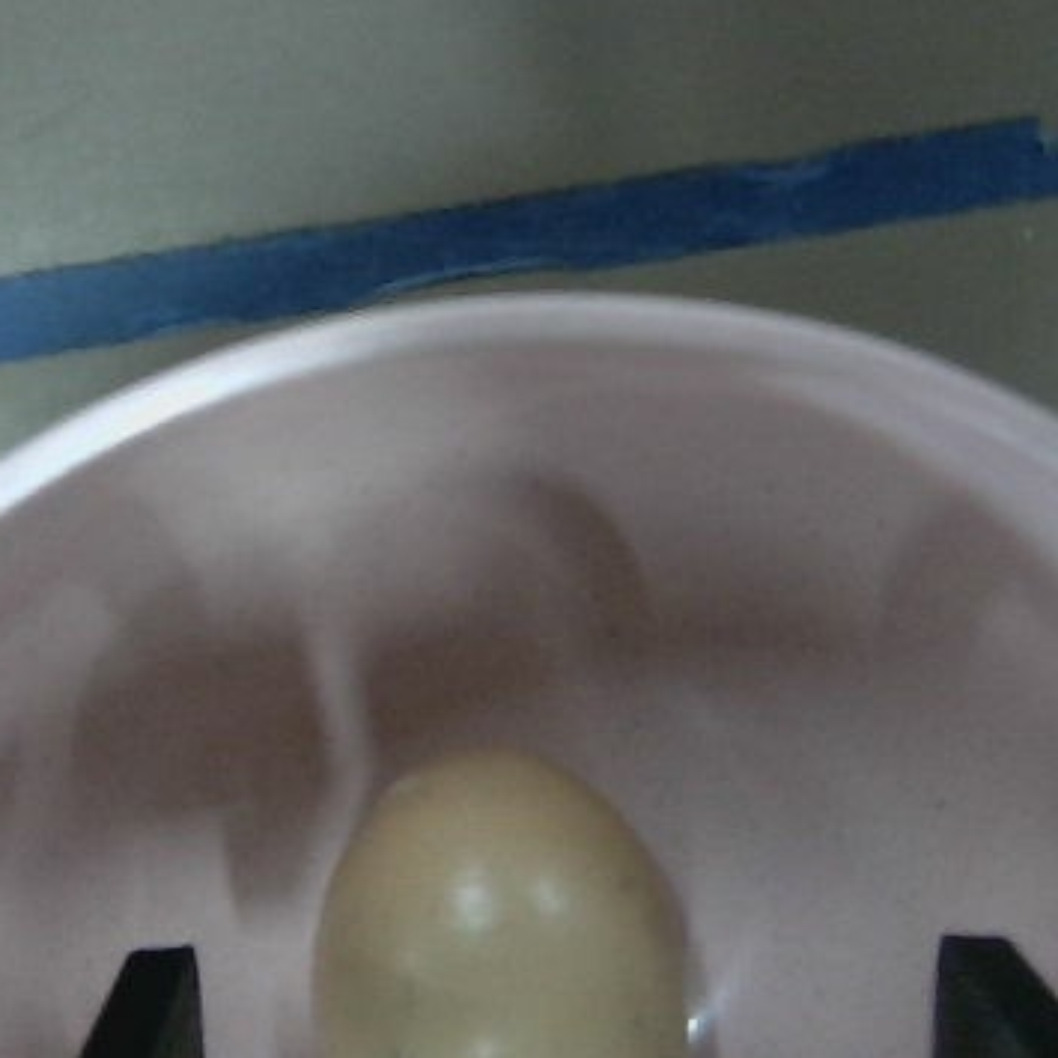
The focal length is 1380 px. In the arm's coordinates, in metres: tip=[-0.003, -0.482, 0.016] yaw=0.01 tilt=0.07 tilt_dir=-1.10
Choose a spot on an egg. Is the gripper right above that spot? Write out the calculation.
Egg: pixel (499, 999)
Where the gripper would land: (559, 995)
Offset right in the image ≈ -0.008 m
Offset up in the image ≈ 0.009 m
Image right, in the arm's axes = (cos(yaw), sin(yaw)) = (cos(0.01), sin(0.01)) = (1.000, 0.010)
Image up, in the arm's axes = (-sin(yaw), cos(yaw)) = (-0.010, 1.000)
Move = offset right × image right + offset up × image up = -0.008 × (1.000, 0.010) + 0.009 × (-0.010, 1.000) = (-0.008, 0.009) m
Goal = tip + move = (-0.003, -0.482) + (-0.008, 0.009) = (-0.011, -0.473) m
Length of the move = √((-0.008)² + 0.009²) = 0.012 m
Lined up (within 0.02 m)? 0.012 < 0.02, so yes
